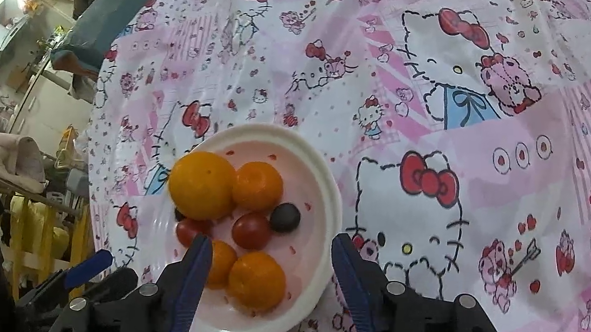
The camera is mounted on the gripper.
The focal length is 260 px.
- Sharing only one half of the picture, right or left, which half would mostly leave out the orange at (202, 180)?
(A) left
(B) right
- B
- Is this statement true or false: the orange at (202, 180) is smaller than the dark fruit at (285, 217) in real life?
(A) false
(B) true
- A
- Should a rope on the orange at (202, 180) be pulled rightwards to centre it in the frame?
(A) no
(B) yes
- B
